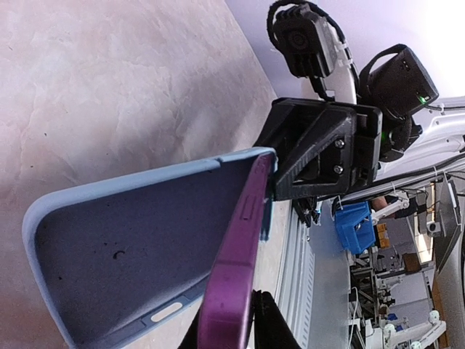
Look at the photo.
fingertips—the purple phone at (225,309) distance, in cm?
That's about 4.7 centimetres.
